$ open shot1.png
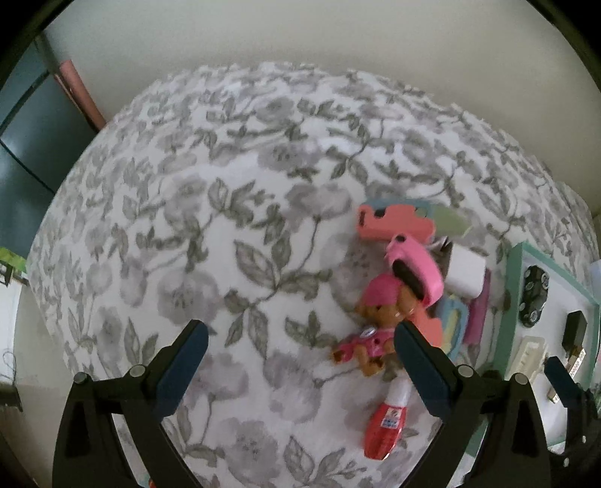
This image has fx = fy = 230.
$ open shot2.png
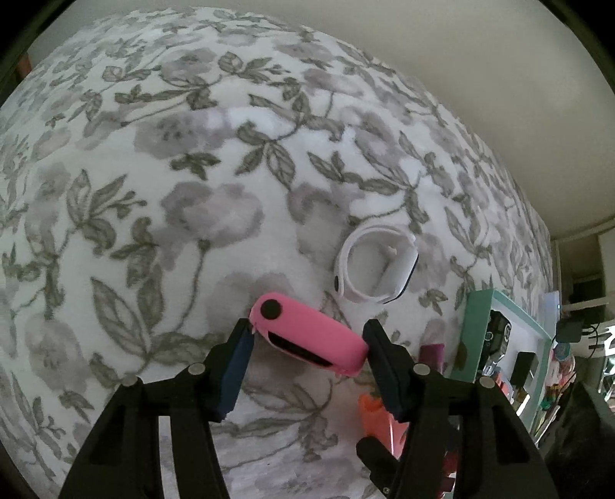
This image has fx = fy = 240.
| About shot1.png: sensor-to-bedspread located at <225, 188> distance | 24 centimetres |
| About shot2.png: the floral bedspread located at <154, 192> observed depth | 13 centimetres |
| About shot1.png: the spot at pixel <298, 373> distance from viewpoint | 17 centimetres |
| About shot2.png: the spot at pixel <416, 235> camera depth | 18 centimetres |
